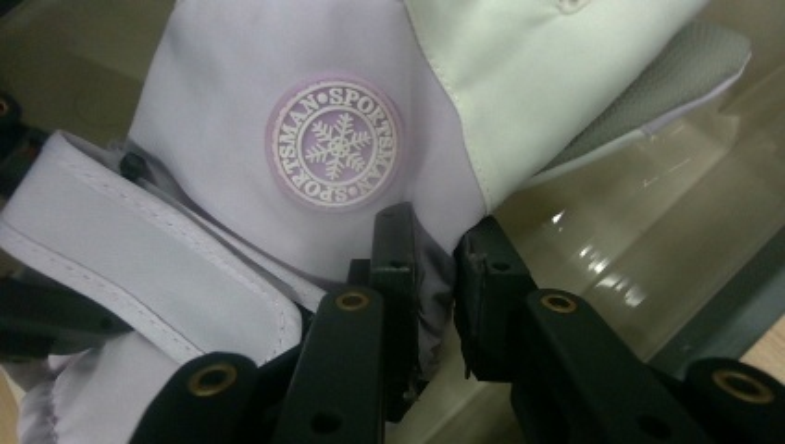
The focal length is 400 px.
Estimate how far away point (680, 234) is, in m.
0.152
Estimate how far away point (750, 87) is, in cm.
16.3
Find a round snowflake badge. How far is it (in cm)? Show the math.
Position in the image: (336, 141)
Edge pixels: (289, 189), (379, 98)
Size in the image = sqrt((379 - 289)^2 + (189 - 98)^2) = 128 px
Physical size ≈ 2.9 cm
Depth = focal length * physical size / size in the image = 400 * 2.9 / 128 = 9.1 cm
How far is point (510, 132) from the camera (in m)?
0.090
